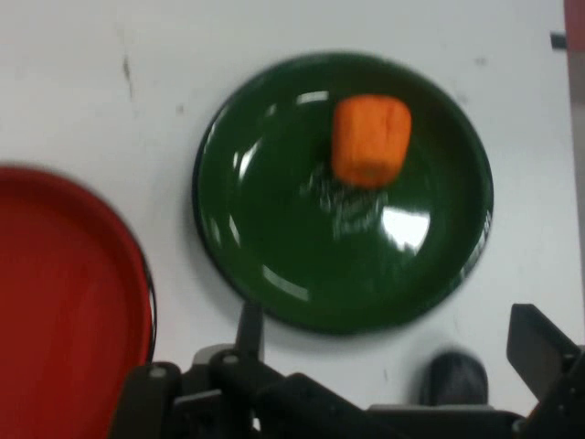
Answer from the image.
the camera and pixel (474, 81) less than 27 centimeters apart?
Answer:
Nope.
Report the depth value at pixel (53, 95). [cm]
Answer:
46.8
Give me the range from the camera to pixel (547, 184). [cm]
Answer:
45.2
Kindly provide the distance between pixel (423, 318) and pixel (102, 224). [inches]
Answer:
9.6
